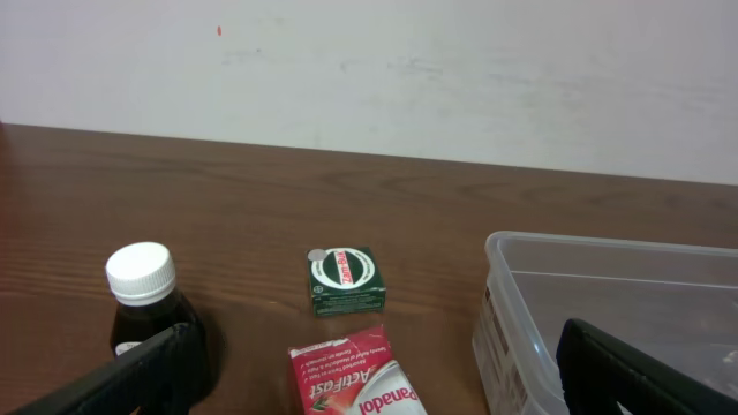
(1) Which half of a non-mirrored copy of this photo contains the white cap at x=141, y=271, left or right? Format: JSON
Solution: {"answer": "left"}
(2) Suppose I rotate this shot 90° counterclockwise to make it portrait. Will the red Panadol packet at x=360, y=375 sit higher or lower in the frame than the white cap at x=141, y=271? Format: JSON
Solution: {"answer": "higher"}
